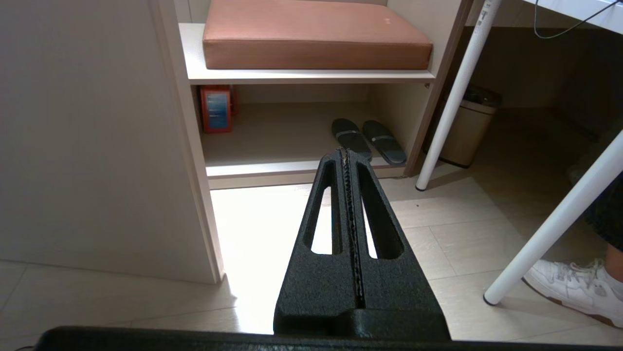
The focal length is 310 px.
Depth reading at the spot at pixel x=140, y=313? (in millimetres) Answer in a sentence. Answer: The depth is 814mm.
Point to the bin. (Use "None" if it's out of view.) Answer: x=467, y=131
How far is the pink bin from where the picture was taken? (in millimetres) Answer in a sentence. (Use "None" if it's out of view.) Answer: None
